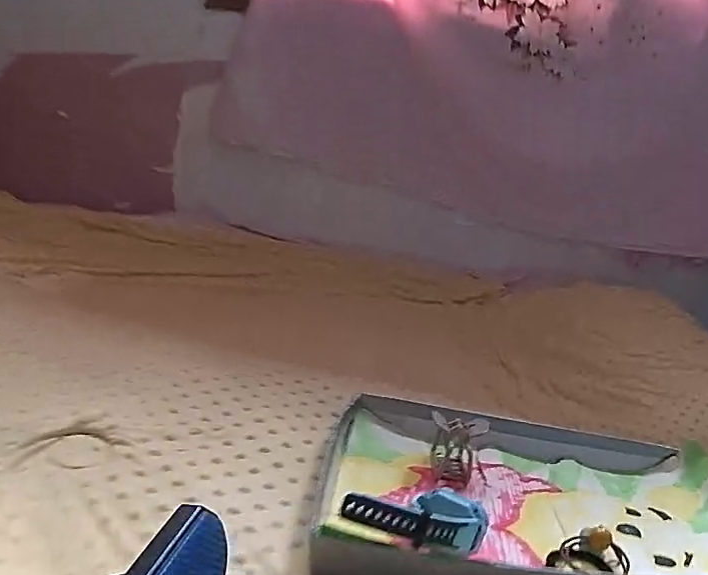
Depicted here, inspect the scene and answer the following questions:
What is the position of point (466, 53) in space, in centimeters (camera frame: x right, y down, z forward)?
(21.8, -49.7, 122.3)

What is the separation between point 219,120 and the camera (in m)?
1.30

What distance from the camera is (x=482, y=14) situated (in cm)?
120.7

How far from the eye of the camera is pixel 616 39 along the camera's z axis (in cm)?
117.4

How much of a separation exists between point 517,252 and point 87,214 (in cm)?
93.5

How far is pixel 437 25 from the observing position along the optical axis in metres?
1.22

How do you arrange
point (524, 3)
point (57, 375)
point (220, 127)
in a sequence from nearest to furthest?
1. point (57, 375)
2. point (524, 3)
3. point (220, 127)

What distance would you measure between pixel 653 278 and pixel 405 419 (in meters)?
0.93

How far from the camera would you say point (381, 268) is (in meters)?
1.26

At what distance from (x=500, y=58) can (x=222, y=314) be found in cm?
77.8

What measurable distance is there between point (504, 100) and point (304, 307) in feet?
1.98

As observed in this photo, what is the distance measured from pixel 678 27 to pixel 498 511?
1.18 metres

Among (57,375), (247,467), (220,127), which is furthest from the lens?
(220,127)

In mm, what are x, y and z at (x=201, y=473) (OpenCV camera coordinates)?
(-118, 135, 439)

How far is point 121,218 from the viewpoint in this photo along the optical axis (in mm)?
1230

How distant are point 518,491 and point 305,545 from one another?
20.9cm

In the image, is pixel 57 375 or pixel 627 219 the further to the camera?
pixel 627 219

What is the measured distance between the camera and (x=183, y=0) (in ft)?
4.16

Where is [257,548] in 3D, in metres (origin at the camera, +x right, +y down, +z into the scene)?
(-0.067, 0.164, 0.369)

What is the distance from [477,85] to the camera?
1.23 m

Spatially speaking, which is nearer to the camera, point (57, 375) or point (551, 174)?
point (57, 375)

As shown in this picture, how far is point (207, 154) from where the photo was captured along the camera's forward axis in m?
1.34

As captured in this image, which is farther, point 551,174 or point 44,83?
point 44,83
